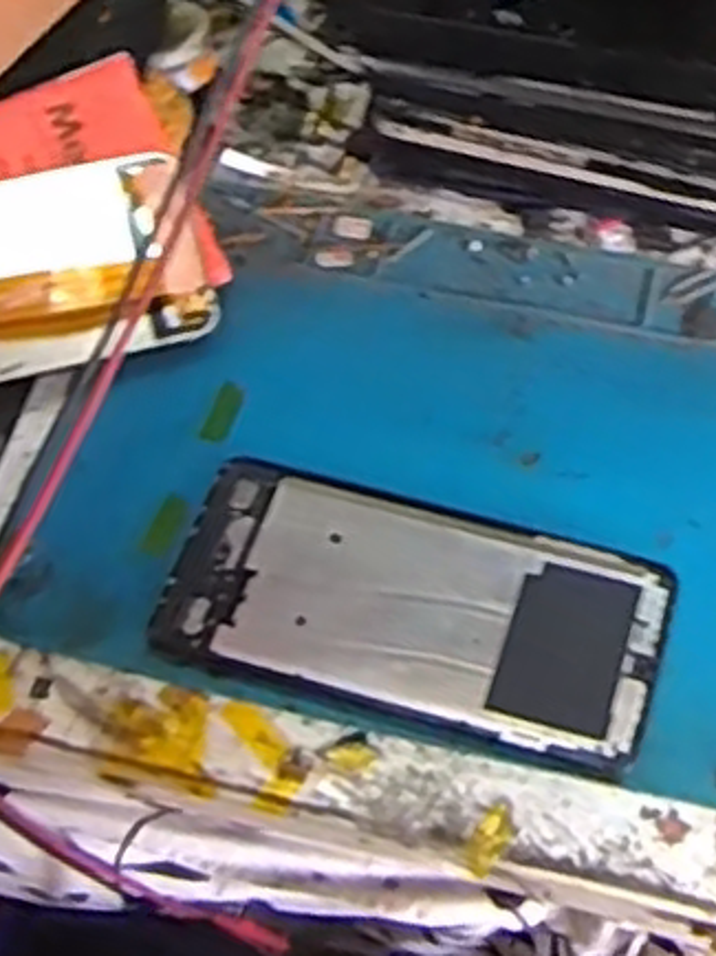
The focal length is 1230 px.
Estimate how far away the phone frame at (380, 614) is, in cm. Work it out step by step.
Endpoints: (181, 550), (655, 675)
Real size: about 16.1 cm
Size in pixels = sqrt((655 - 181)^2 + (675 - 550)^2) = 490 px
Depth = focal length * real size / size in pixels = 1230 * 16.1 / 490 = 40.4 cm
